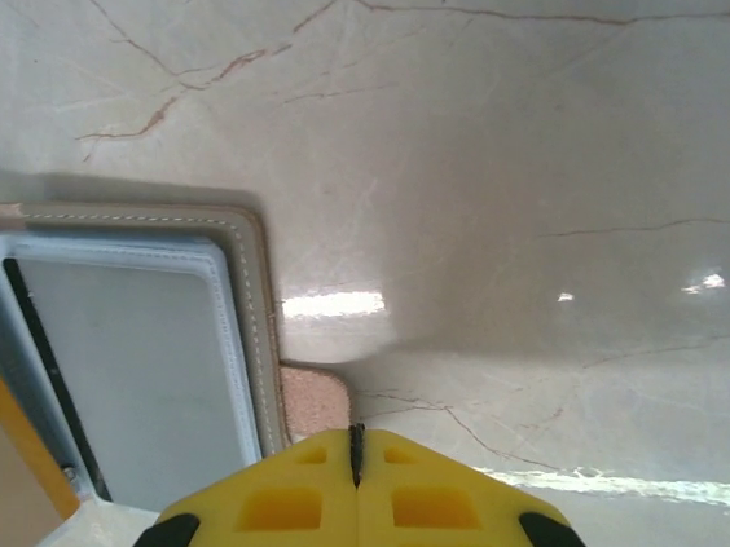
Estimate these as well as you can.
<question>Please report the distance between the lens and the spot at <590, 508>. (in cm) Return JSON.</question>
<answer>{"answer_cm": 11.8}</answer>
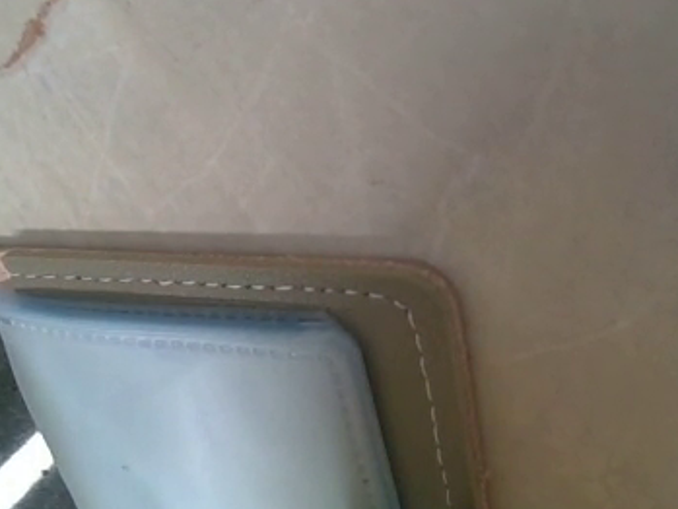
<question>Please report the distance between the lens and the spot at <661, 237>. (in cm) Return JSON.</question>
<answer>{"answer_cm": 6.2}</answer>
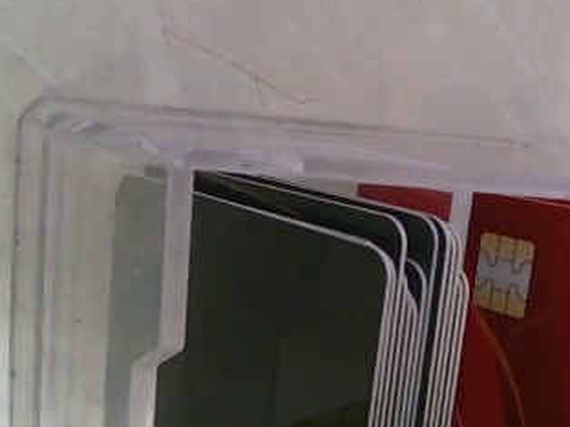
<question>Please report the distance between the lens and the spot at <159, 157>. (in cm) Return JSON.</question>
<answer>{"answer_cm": 12.4}</answer>
